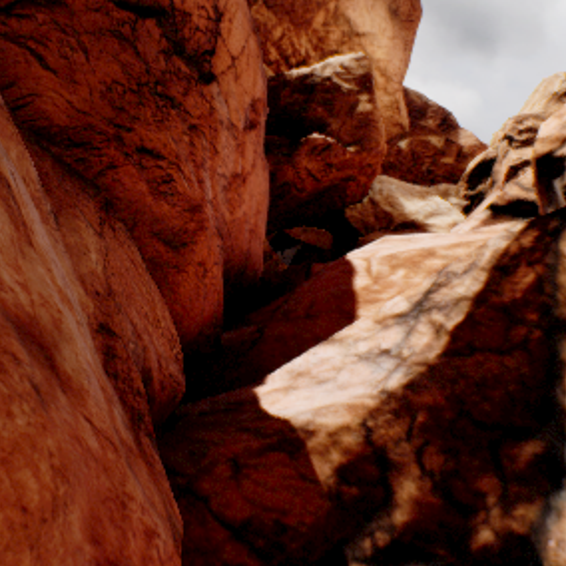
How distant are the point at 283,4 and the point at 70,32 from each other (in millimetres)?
42380

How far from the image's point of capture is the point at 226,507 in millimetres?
10790

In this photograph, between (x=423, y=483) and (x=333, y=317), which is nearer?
(x=423, y=483)

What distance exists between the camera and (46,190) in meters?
10.7

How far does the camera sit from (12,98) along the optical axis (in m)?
13.2

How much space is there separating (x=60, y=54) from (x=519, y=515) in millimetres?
13763

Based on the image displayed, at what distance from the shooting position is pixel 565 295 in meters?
13.3

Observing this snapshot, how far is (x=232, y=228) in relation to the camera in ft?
70.4

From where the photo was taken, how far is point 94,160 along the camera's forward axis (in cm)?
1359

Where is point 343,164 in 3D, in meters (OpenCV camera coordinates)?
(3.58, -7.62, 40.58)

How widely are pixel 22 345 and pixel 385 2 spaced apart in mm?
58534

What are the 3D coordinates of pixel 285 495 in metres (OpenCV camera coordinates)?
(-0.05, 3.48, 11.23)

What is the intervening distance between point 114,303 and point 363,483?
5326mm

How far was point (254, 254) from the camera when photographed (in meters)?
24.5

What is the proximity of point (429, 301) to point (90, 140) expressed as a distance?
8.04 metres

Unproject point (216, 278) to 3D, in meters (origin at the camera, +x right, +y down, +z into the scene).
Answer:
(-1.83, -0.19, 16.70)

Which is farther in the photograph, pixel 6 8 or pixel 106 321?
pixel 6 8

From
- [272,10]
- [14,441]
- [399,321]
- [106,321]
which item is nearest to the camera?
[14,441]

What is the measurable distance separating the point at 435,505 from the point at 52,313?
25.9 feet

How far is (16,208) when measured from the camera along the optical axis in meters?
7.66

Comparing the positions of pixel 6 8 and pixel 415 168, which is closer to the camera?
pixel 6 8

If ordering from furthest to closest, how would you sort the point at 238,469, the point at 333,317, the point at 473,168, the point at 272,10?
the point at 272,10, the point at 473,168, the point at 333,317, the point at 238,469

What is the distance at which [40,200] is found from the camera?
9422 mm
